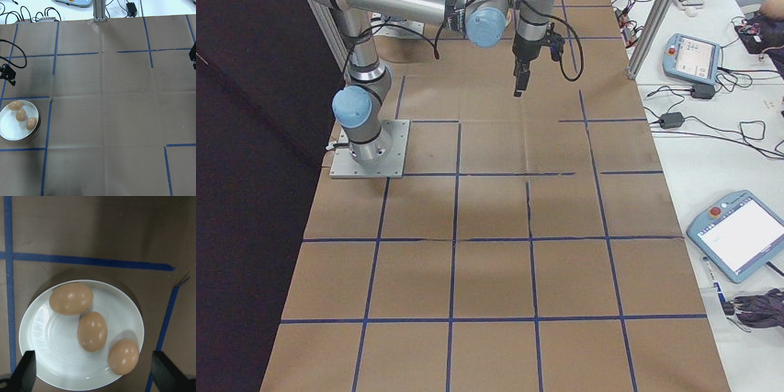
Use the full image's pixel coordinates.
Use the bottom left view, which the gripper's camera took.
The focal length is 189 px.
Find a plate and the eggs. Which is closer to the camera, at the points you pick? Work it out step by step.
Plate: at (48, 347), depth ≈ 29.7 cm
Eggs: at (92, 331), depth ≈ 25.8 cm
Compare the depths: 25.8 < 29.7
Closer: eggs
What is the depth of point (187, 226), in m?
0.246
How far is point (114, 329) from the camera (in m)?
0.289
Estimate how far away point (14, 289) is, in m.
0.268
